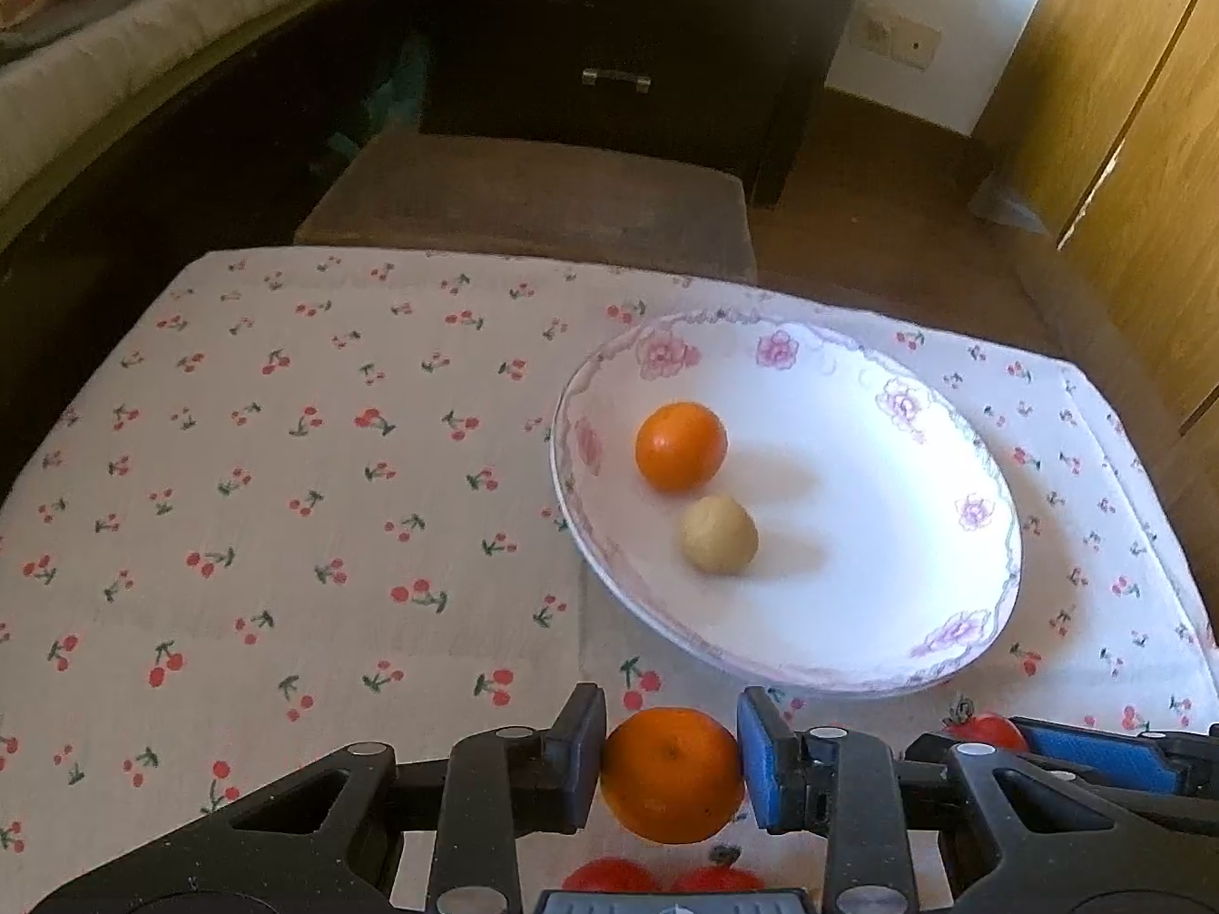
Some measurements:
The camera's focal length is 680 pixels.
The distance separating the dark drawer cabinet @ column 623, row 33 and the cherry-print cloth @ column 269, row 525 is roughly 81.2 cm.
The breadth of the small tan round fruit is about 2.7 cm.
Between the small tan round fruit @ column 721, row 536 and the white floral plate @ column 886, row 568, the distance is 7.6 cm.
